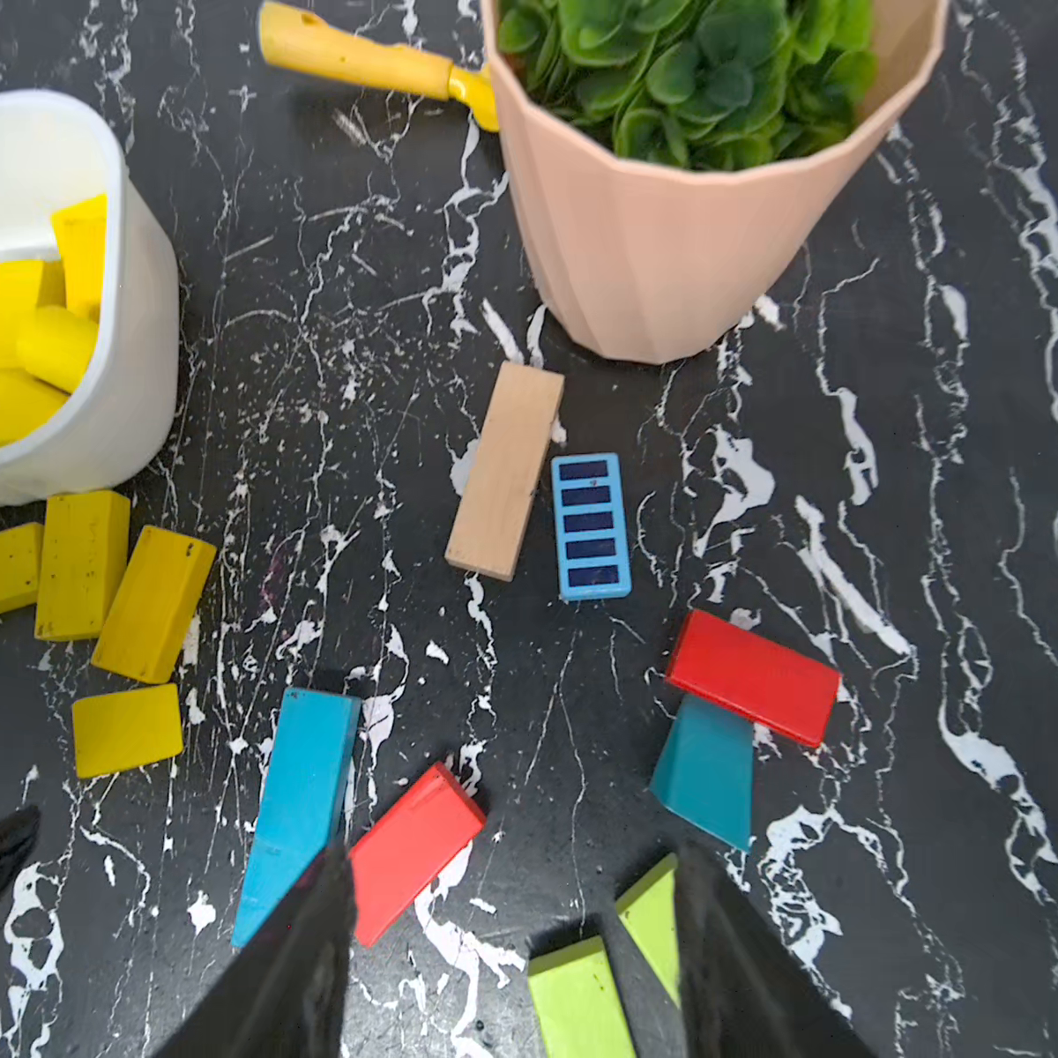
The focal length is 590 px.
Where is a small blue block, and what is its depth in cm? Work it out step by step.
Pixel: (702, 780)
Edge pixels: (662, 751), (750, 785)
Span in the image = √((750 - 662)² + (785 - 751)²) = 94 px
Actual span ≈ 3.4 cm
Distance = focal length · actual span / span in the image = 590 · 3.4 / 94 = 21.3 cm
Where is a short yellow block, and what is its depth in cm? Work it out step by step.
Pixel: (155, 604)
Edge pixels: (117, 592), (190, 620)
Span in the image = √((190 - 117)² + (620 - 592)²) = 78 px
Actual span ≈ 3.3 cm
Distance = focal length · actual span / span in the image = 590 · 3.3 / 78 = 25.0 cm
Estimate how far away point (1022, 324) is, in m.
0.276
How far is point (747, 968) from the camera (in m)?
0.069
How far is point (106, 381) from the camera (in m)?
0.240
